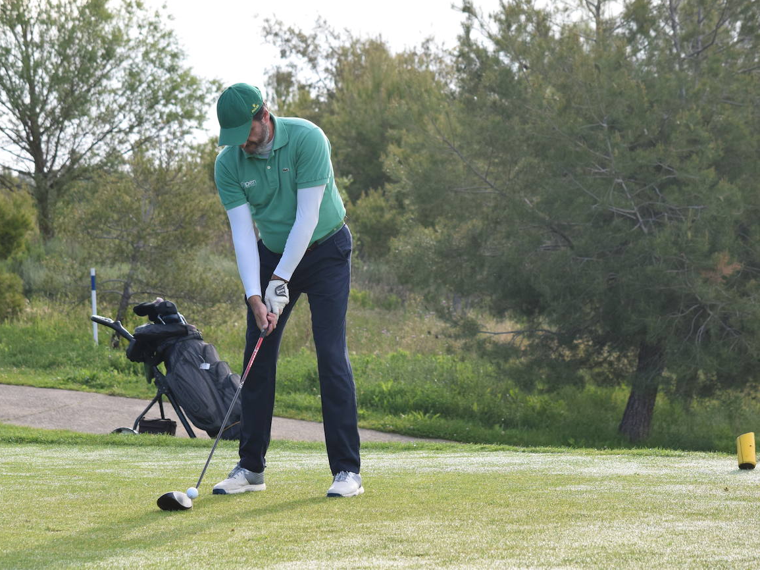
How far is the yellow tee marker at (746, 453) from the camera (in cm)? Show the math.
Edge pixels: (744, 433), (747, 469)
Real size across the line of sight ≈ 18.7 cm
Size in pixels = sqrt((747 - 744)^2 + (469 - 433)^2) = 36 px
Focal length ≈ 2030 px
Distance from the camera = focal length * real size / size in pixels = 2030 * 18.7 / 36 = 1054.5 cm
